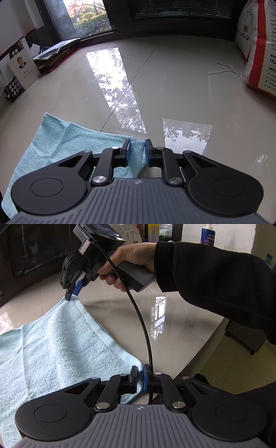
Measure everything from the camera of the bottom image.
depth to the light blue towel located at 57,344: 185 millimeters
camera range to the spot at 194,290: 156 millimeters
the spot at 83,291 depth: 365 millimeters
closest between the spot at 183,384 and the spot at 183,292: The spot at 183,384
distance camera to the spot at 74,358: 175 millimeters
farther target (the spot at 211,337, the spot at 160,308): The spot at 160,308
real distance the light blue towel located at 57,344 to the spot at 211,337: 282 millimeters
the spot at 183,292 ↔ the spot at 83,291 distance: 328 millimeters
